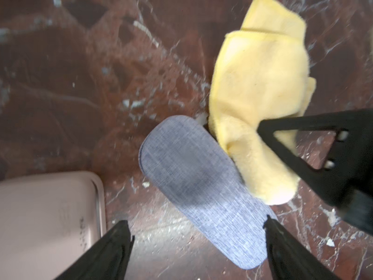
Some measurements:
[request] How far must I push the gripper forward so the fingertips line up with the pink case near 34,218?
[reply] 0.009 m
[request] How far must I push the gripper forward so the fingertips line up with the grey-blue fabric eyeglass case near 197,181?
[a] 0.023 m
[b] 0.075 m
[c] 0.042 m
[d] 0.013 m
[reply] c
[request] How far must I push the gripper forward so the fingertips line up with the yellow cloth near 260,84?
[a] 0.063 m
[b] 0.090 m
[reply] b
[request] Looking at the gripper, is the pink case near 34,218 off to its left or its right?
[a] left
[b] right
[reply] a
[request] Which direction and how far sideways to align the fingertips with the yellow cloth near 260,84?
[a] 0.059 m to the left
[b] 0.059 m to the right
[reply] b
